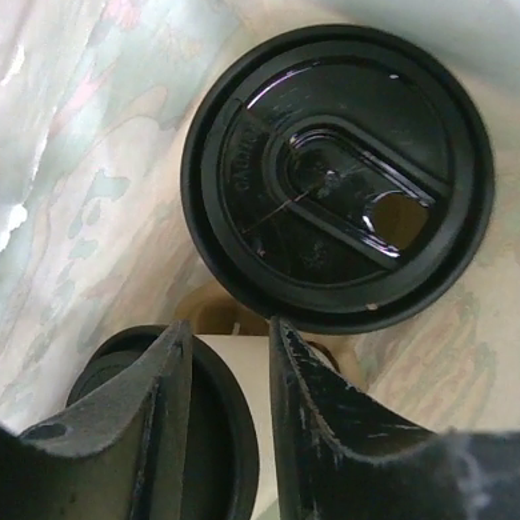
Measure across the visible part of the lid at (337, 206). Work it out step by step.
True size ≈ 8.3 cm
Edge pixels: (337, 26), (337, 331)
Size in pixels = 331 - 26 = 305 px
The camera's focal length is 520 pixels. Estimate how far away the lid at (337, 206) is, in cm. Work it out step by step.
Depth = focal length × true size / size in pixels = 520 × 8.3 / 305 = 14.2 cm
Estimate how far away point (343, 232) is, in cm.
14.1
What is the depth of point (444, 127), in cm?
13.5
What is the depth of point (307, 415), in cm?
8.3
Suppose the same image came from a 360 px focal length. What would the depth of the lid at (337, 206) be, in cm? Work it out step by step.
Depth = focal length × true size / size in pixels = 360 × 8.3 / 305 = 9.8 cm
